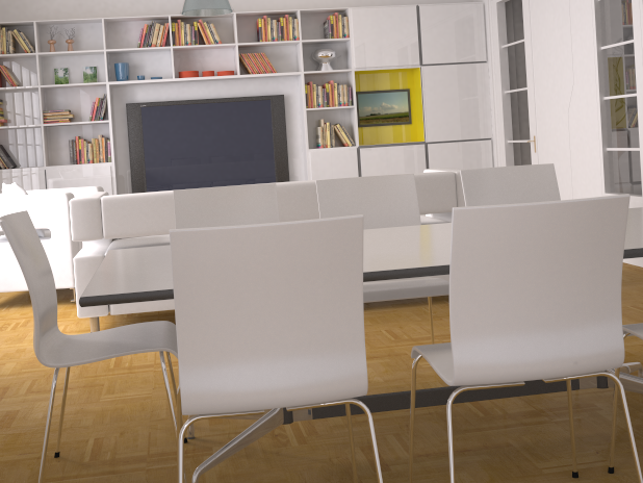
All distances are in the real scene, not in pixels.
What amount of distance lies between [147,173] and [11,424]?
5.84m

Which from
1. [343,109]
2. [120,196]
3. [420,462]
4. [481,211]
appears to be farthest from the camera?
[343,109]

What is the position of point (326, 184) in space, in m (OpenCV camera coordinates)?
(0.02, -0.27, 4.31)

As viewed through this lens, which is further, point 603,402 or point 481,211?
point 603,402

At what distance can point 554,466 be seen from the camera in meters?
3.09

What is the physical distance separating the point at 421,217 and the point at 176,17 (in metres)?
4.16

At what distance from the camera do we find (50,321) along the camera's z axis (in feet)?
11.0

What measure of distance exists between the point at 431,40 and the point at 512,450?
278 inches

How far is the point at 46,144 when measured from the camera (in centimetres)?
934

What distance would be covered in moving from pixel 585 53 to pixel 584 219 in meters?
5.63

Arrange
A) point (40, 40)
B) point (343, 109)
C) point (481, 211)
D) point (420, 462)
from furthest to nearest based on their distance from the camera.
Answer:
point (343, 109) > point (40, 40) > point (420, 462) > point (481, 211)

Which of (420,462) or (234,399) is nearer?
(234,399)

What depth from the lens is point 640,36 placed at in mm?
6654

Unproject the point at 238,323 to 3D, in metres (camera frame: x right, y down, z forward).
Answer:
(-0.20, 0.20, 2.29)

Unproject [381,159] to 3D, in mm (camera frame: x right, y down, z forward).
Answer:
(635, -867, 9753)

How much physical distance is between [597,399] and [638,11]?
3.86 metres

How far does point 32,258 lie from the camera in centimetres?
324

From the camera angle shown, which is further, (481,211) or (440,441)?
(440,441)

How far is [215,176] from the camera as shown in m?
9.71

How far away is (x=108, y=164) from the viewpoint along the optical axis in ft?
30.6

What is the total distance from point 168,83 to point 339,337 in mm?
7677

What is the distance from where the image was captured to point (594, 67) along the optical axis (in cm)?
741

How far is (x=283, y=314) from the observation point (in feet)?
7.56
